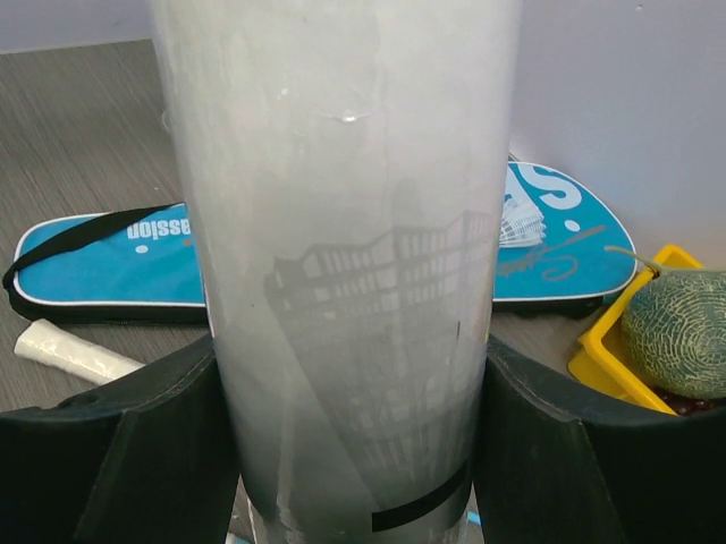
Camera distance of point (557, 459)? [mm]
Approximately 69mm.
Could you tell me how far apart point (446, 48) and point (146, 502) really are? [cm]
Approximately 8.4cm.
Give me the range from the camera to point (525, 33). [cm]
Approximately 62.2cm.
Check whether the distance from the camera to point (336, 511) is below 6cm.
No.
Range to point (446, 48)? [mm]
Approximately 62mm.
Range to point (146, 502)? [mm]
Approximately 71mm.
